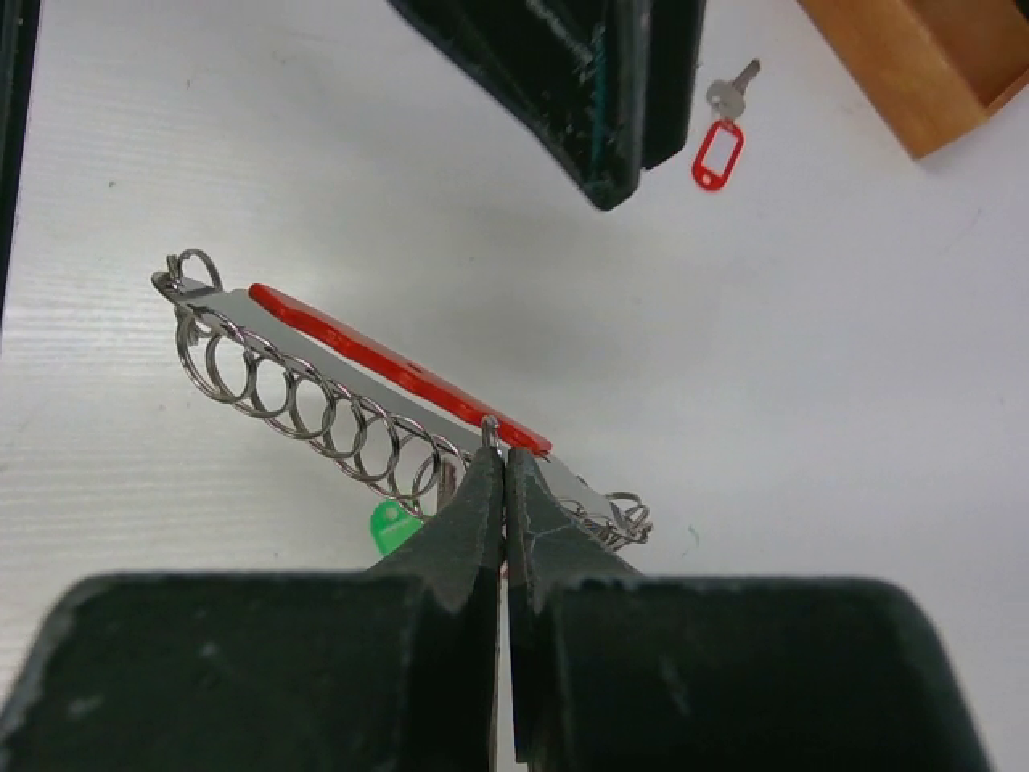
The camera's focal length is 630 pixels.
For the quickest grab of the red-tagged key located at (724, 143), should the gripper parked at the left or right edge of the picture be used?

right

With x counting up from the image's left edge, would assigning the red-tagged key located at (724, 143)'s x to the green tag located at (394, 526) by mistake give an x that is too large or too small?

too large

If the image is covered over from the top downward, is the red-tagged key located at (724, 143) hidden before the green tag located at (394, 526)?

yes

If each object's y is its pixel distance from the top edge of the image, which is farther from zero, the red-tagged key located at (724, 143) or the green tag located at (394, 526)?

the green tag

